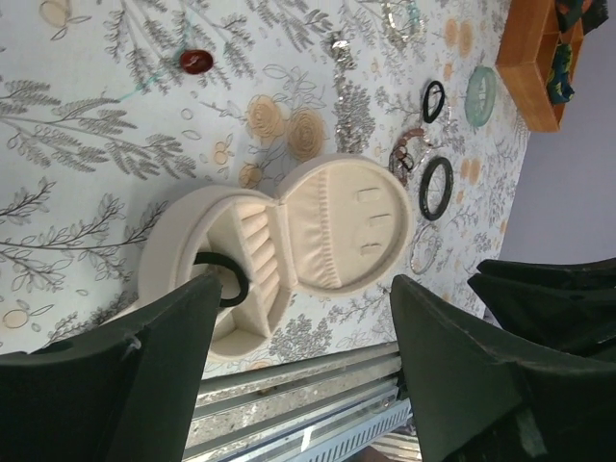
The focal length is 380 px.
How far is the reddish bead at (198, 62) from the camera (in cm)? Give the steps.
Physical size ≈ 1.7 cm
Endpoints: (180, 62), (213, 62)
Size in the image = 213 − 180 = 33 px
Depth = focal length × physical size / size in the image = 380 × 1.7 / 33 = 19.6 cm
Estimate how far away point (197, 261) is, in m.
0.205
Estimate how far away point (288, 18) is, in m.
0.242
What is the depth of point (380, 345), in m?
0.439
